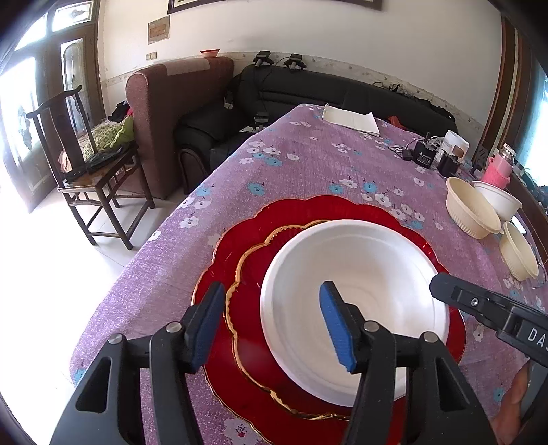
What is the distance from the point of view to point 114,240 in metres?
1.095

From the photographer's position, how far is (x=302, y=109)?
1.910 ft

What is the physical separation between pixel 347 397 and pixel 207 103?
1666 mm

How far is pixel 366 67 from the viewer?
1.169 meters

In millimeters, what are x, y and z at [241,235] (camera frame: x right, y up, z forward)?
(-23, -4, 157)

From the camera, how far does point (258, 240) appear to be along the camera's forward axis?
0.545ft

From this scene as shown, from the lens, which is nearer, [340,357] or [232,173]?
[340,357]

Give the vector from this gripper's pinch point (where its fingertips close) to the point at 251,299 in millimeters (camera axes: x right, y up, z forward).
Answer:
(-15, -14, 11)

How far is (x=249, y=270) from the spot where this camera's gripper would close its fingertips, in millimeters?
29

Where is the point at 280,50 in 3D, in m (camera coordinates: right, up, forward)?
(0.064, 1.468, 1.244)

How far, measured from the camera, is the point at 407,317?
0.124 meters

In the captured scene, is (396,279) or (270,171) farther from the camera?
(270,171)

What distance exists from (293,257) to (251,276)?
3.6 centimetres

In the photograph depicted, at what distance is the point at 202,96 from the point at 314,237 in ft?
4.979

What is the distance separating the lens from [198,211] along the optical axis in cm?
22.0

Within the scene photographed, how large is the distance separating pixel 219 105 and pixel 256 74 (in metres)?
0.376

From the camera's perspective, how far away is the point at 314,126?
47.5 centimetres

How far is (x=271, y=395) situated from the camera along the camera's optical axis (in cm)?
9.2

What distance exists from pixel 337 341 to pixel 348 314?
0.013 meters

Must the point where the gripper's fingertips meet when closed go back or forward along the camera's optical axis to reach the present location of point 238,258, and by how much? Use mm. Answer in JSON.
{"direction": "forward", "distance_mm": 21}

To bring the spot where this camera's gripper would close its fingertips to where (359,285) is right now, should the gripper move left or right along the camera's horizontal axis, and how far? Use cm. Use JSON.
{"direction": "right", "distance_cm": 6.7}

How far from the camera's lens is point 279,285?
12.5 cm

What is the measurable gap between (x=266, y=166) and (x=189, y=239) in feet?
0.524

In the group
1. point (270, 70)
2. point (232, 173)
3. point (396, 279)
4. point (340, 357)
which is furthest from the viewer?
point (270, 70)

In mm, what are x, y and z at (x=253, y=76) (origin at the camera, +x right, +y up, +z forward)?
(-148, 1167, 1274)

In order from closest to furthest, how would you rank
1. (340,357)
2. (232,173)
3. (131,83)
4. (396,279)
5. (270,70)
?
(340,357)
(396,279)
(232,173)
(131,83)
(270,70)

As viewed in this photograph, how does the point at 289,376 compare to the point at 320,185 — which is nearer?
the point at 289,376
